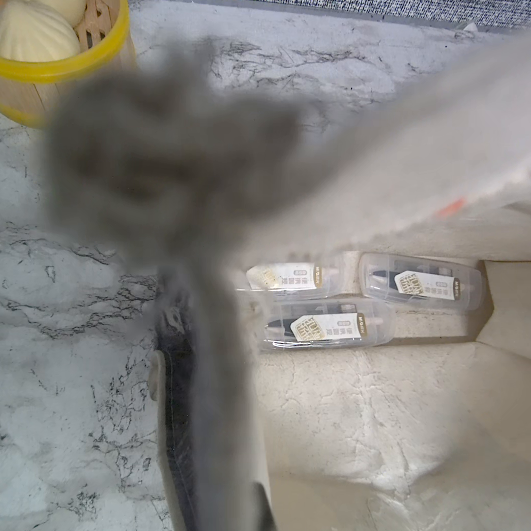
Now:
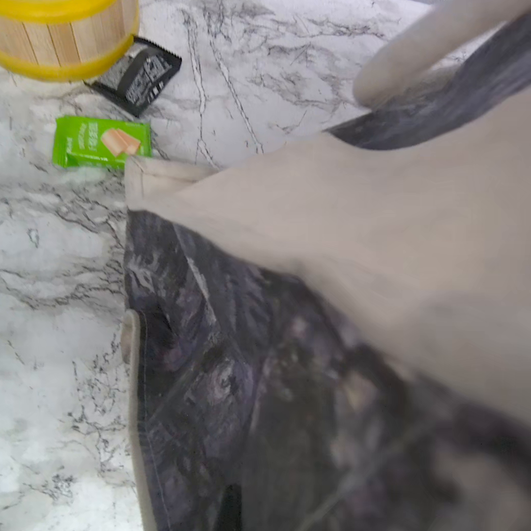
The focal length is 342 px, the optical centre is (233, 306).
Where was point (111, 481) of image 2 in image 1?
[131, 496]
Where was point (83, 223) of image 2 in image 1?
[95, 256]
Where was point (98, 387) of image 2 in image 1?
[116, 408]
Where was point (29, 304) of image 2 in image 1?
[49, 334]
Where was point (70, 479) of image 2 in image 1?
[94, 496]
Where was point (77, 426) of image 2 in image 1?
[97, 445]
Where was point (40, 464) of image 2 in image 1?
[65, 483]
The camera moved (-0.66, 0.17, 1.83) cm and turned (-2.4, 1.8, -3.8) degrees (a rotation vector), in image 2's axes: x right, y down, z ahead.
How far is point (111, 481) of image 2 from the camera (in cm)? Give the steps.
Same point in image 1: (131, 496)
Lens distortion: small, but non-square pixels can throw off triangulation
Estimated depth ≈ 24.8 cm
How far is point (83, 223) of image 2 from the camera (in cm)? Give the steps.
Same point in image 1: (95, 256)
Lens distortion: small
Without the rotation = (95, 256) rotated by (2.4, -1.8, 3.8) degrees = (85, 231)
Disparity in y = 231 - 223 = 8 px, too small to triangulate
Estimated depth ≈ 28.9 cm
